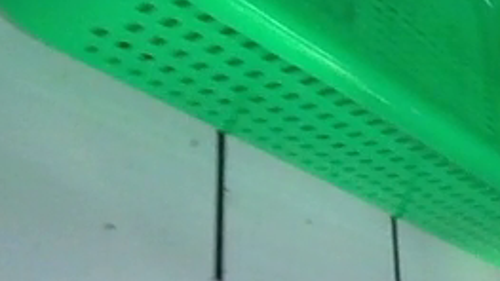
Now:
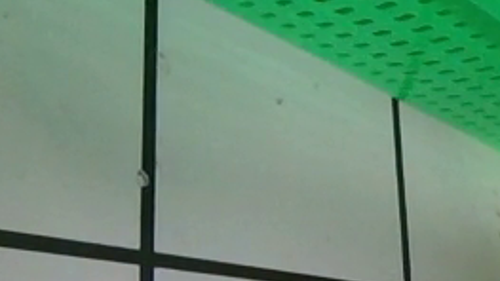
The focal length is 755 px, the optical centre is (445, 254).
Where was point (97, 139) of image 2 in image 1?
[185, 254]
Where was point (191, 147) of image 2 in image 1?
[247, 258]
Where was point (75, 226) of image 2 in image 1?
out of view
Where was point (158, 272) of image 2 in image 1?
out of view
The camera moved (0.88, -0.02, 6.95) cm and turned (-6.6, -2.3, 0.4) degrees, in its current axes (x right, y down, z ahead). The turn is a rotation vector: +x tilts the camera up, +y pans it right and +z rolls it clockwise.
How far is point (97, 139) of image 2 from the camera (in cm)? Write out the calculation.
Match in image 1: (185, 254)
Lens distortion: small
Corrected for the turn = (185, 254) rotated by (6.6, 2.3, -0.4) degrees = (217, 169)
Shift in x = 217 − 97 = 120 px
Pixels from centre = 217 − 445 = -228 px
Depth = (focal length × move right − pixels from centre × move ahead) ÷ shift = (755 × 0.88 − (-228) × 6.95) ÷ 120 = (664.4 − (-1584.6)) ÷ 120 = 2249 ÷ 120 = 18.7 cm
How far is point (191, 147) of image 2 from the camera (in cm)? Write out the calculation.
Match in image 1: (247, 258)
Lens distortion: small
Corrected for the turn = (247, 258) rotated by (6.6, 2.3, -0.4) degrees = (278, 172)
Shift in x = 278 − 191 = 87 px
Pixels from centre = 278 − 445 = -167 px
Depth = (focal length × move right − pixels from centre × move ahead) ÷ shift = (755 × 0.88 − (-167) × 6.95) ÷ 87 = (664.4 − (-1160.65)) ÷ 87 = 1825.05 ÷ 87 = 21.0 cm
